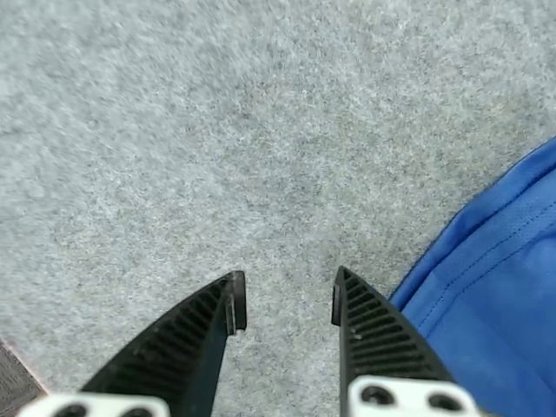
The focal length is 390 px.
What's the range from the camera to the spot at (61, 299)? Use millimetres.
206

Depth to the spot at (448, 158), please. Use millimetres.
185

Camera-wise, the spot at (494, 239) or the spot at (381, 339), which is closer?
spot at (381, 339)

Depth to the spot at (113, 178), please. Use millimetres.
191

How far does the camera sit from the spot at (446, 188)? Use millimetres.
188

